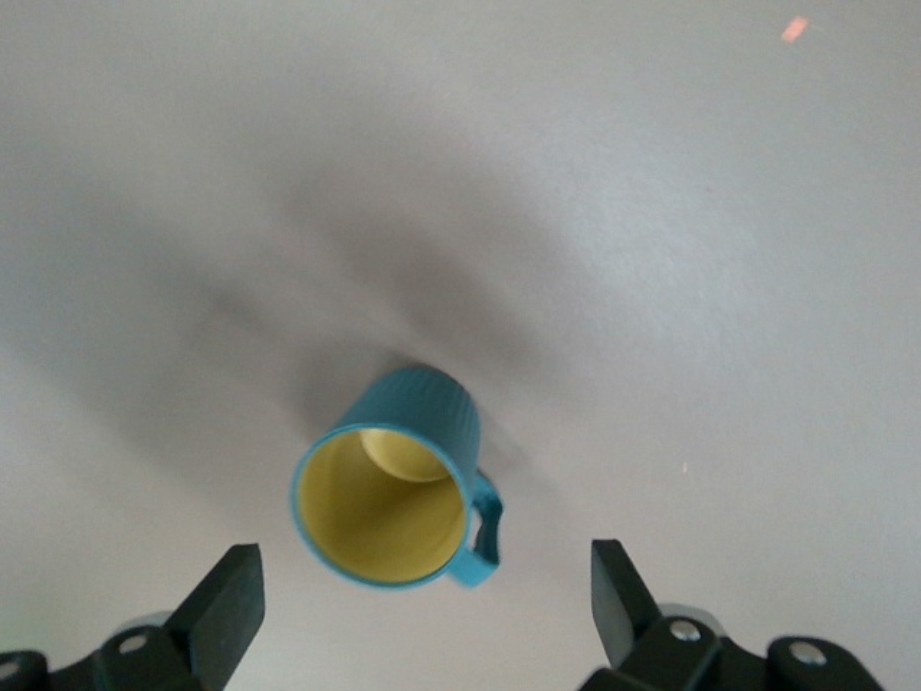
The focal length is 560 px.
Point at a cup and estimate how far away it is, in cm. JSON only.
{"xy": [393, 484], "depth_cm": 32.8}
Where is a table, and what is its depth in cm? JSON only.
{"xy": [691, 258], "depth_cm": 28.8}
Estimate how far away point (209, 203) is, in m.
0.312
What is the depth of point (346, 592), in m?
0.365
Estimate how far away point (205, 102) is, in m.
0.298
